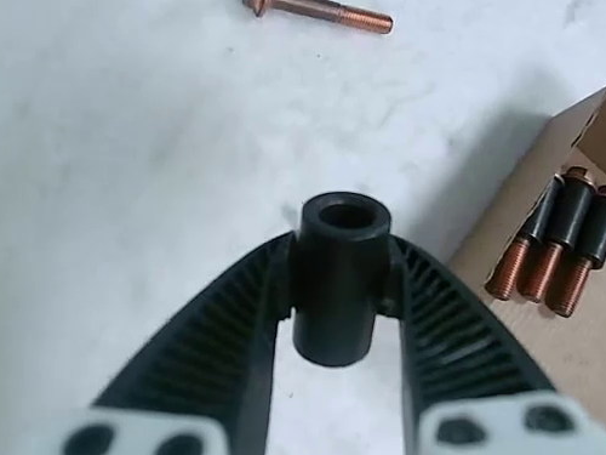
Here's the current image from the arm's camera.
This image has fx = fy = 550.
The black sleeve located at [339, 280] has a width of 2 cm.
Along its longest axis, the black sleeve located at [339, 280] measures 4 cm.
